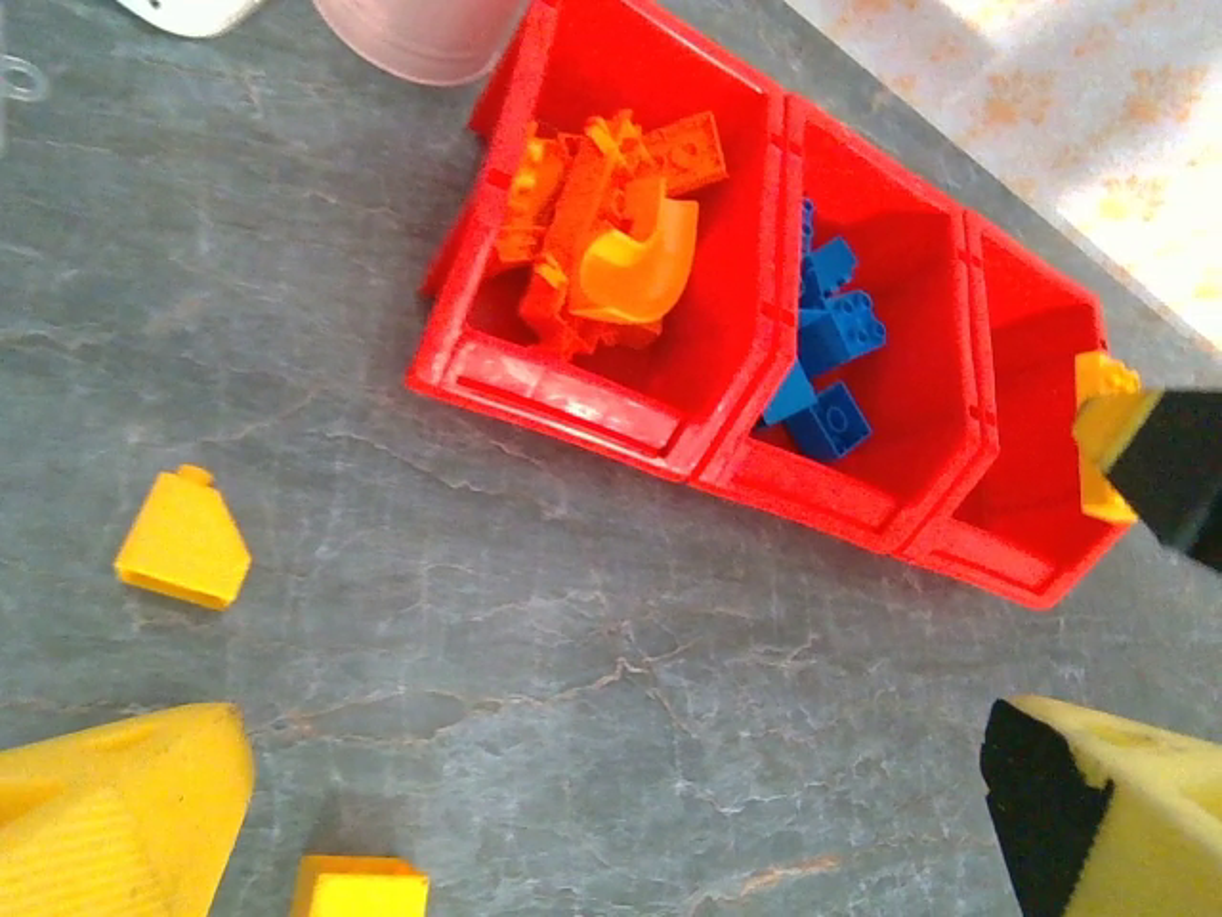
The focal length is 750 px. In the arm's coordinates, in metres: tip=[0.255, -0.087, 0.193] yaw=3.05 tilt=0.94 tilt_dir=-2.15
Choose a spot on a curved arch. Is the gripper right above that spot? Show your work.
Curved arch: pixel (640, 268)
Going straight down, the gripper lands at: (315, 734)
Offset right in the picture: about 0.096 m
Offset up in the picture: about 0.179 m
Picture right, in the arm's axes = (cos(yaw), sin(yaw)) = (cos(3.05), sin(3.05)) = (-0.996, 0.091)
Picture up, in the arm's axes = (-sin(yaw), cos(yaw)) = (-0.091, -0.996)
Move = offset right * picture right + offset up * picture up = 0.096 * (-0.996, 0.091) + 0.179 * (-0.091, -0.996) = (-0.112, -0.170) m
Goal = tip + move = (0.255, -0.087) + (-0.112, -0.170) = (0.143, -0.257) m
Length of the move = sqrt((-0.112)^2 + (-0.170)^2) = 0.204 m
Lined up (within 0.02 m)? 0.204 >= 0.02, so no
